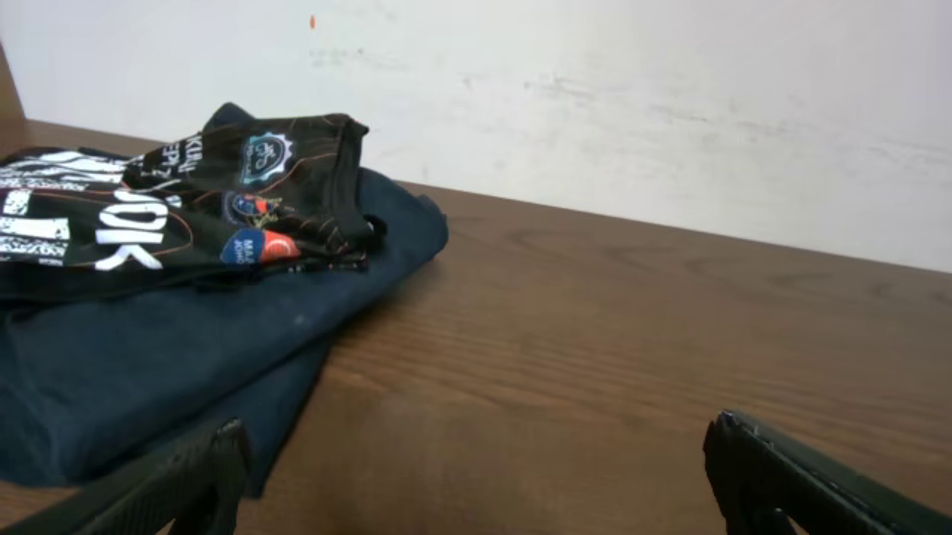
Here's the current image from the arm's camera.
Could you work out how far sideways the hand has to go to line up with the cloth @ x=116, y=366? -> left: 0.170 meters
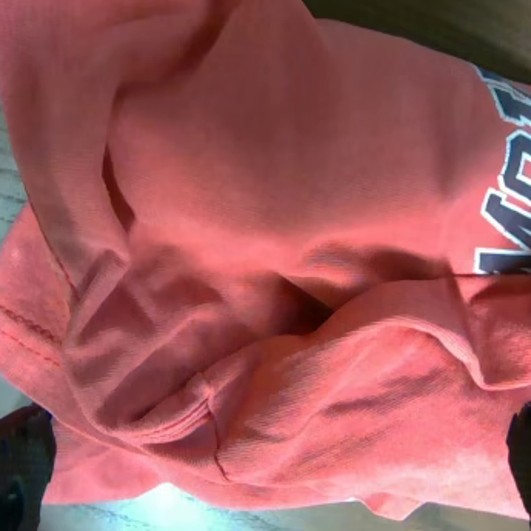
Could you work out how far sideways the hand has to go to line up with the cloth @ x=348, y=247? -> right: 0.018 meters
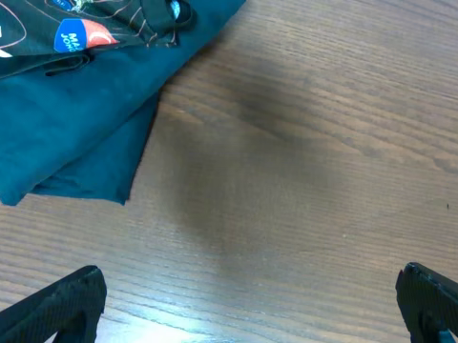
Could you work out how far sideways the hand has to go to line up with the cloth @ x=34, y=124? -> left: 0.152 meters
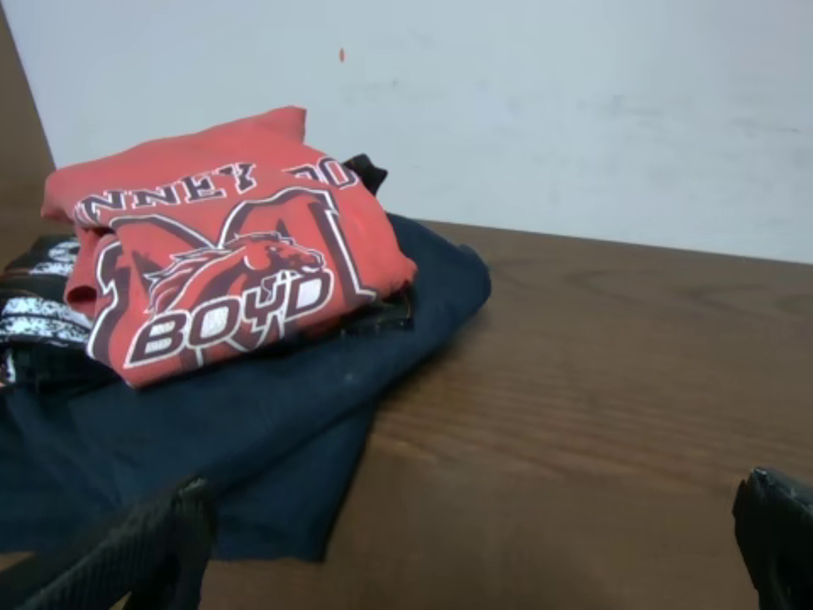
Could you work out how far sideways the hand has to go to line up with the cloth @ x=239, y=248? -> left: 0.120 meters
